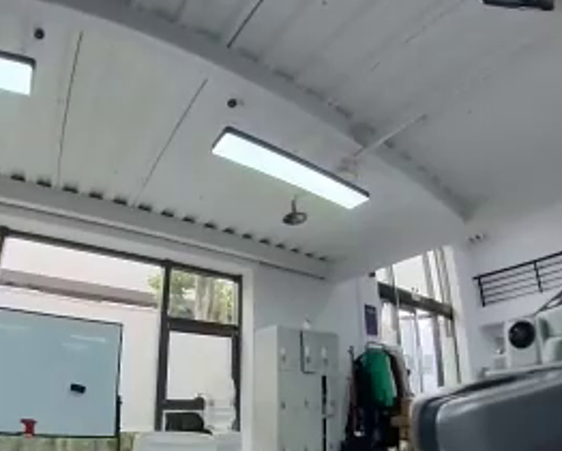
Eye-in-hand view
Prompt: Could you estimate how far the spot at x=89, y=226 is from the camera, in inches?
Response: 107.5 in

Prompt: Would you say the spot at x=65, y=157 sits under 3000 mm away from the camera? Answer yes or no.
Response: Yes

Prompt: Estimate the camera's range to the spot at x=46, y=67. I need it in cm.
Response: 156.1 cm

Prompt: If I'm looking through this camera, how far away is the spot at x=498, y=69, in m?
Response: 1.809 m

